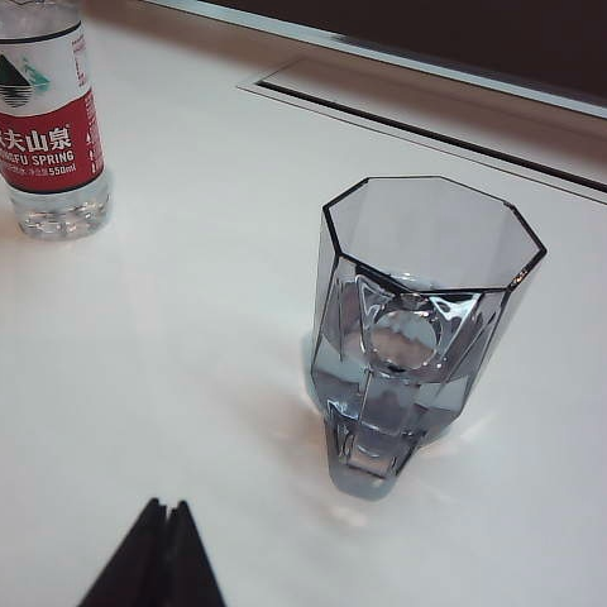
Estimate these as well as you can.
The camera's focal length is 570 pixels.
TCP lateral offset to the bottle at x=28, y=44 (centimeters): 10 left
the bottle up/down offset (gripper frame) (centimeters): 4 up
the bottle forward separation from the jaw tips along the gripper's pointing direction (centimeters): 26
